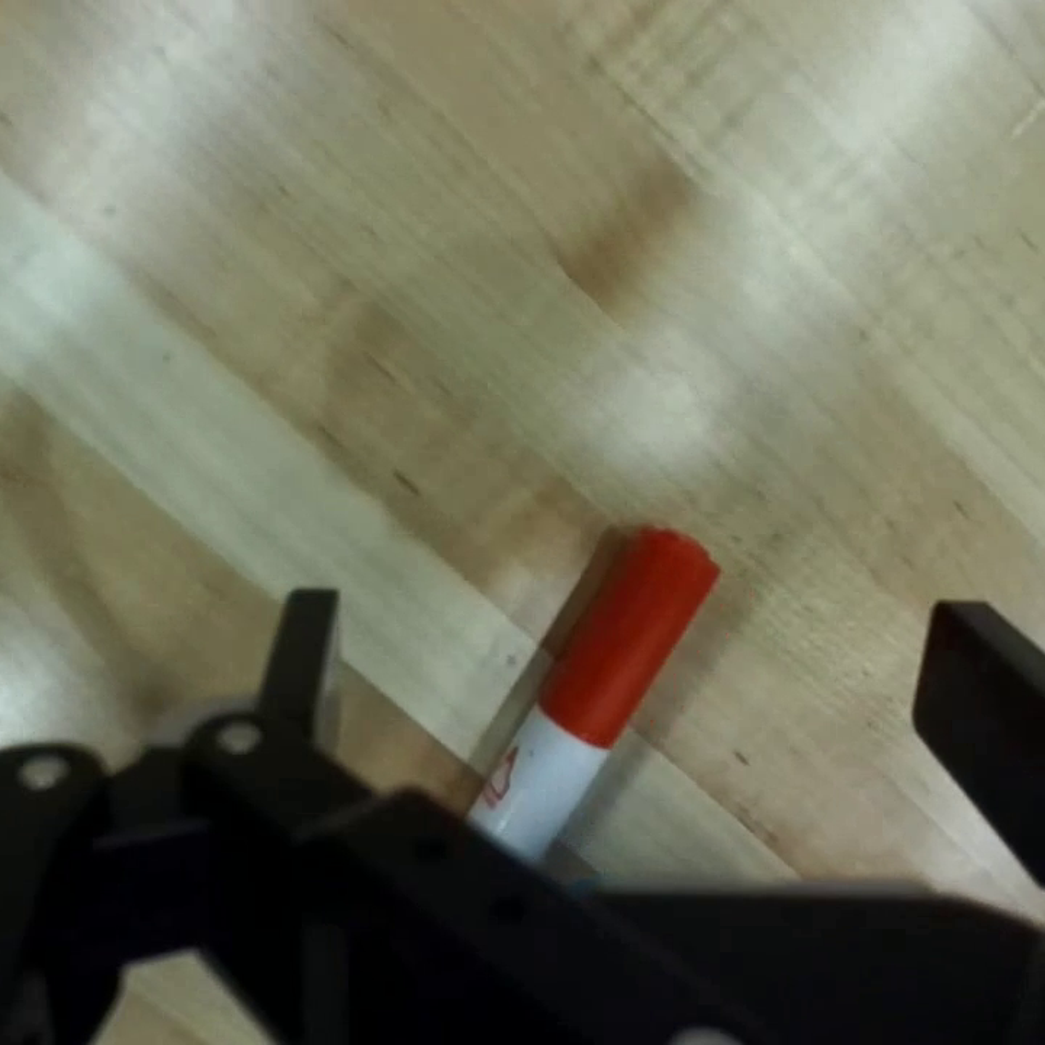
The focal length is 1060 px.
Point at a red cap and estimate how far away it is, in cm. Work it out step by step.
Location: (664, 575)
Edge pixels: (566, 731), (687, 537)
Size in pixels = √((687 − 566)² + (731 − 537)²) = 229 px
Actual size ≈ 4.2 cm
Depth = focal length × actual size ÷ size in pixels = 1060 × 4.2 ÷ 229 = 19.4 cm
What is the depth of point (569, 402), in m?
0.195
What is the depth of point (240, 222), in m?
0.185
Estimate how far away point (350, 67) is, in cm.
18.1
